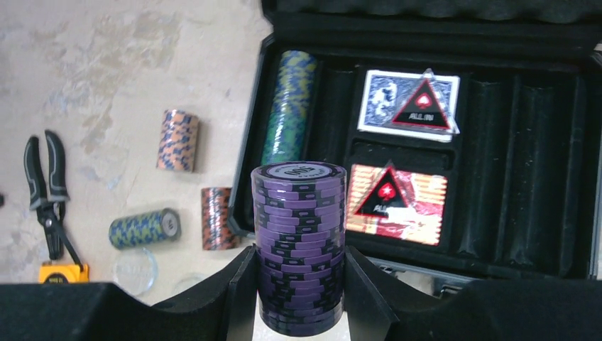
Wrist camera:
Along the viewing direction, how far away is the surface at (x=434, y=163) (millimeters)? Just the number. 315
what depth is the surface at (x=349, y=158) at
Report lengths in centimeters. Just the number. 31.8
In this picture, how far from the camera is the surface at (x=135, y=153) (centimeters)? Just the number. 39.9
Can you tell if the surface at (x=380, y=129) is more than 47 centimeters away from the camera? No
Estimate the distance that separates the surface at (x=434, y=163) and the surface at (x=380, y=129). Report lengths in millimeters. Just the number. 65
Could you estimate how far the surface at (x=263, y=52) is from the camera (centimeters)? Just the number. 32.4
